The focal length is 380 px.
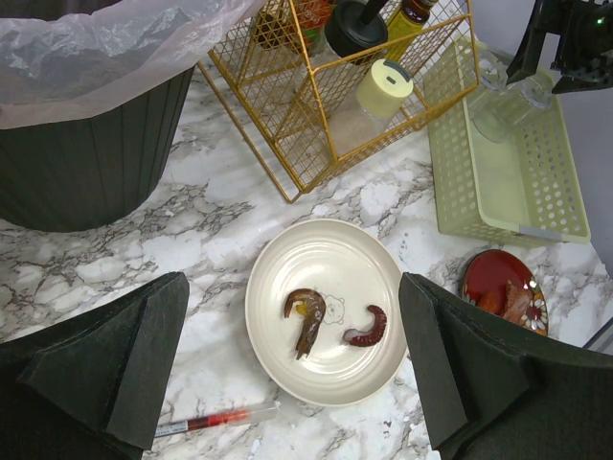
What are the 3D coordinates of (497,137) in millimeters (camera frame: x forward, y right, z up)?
(633, 319, 165)

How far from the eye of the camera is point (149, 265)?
14.47 inches

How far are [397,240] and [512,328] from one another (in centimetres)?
41.3

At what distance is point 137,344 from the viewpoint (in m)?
0.104

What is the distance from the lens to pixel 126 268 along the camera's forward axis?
359 millimetres

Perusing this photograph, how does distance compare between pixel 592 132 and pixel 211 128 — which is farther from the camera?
pixel 592 132

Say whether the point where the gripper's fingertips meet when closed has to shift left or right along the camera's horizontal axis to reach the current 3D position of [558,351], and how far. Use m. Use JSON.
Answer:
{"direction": "right", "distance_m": 0.055}

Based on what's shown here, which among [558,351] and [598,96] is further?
[598,96]

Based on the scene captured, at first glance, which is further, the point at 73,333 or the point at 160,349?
the point at 160,349

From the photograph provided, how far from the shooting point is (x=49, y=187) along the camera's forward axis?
0.236m

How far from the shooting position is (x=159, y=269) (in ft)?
1.215

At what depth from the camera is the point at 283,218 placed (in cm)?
43.9

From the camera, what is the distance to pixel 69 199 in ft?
0.871

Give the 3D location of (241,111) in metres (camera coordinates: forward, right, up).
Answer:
(0.458, -0.083, 0.150)

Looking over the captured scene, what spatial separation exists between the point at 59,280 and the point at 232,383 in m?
0.185

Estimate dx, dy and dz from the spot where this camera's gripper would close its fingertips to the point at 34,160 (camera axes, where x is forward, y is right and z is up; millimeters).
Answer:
(48, -140, 58)

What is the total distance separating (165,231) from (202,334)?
111 mm

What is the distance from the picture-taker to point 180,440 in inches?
13.23

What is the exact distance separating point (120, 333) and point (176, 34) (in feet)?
0.346

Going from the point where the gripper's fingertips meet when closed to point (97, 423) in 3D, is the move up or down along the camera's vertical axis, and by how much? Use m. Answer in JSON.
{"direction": "down", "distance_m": 0.024}

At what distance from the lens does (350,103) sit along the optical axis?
39.0 cm

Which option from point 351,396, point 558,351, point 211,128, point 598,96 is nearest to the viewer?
point 558,351

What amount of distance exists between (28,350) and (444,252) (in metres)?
0.510

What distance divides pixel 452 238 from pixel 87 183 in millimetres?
453

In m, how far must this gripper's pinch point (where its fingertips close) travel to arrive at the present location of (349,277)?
0.304

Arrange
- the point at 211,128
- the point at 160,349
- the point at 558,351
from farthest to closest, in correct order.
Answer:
1. the point at 211,128
2. the point at 160,349
3. the point at 558,351

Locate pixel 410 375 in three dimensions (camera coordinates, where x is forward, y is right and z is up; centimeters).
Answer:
(44.6, 12.0, -16.7)
